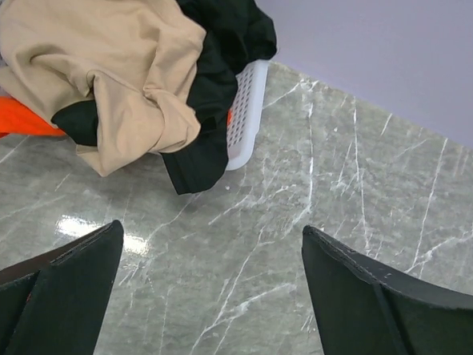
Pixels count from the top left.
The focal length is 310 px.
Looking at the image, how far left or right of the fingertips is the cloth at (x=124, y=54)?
4.4 in left.
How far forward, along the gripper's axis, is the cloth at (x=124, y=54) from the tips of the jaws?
10.5 in.
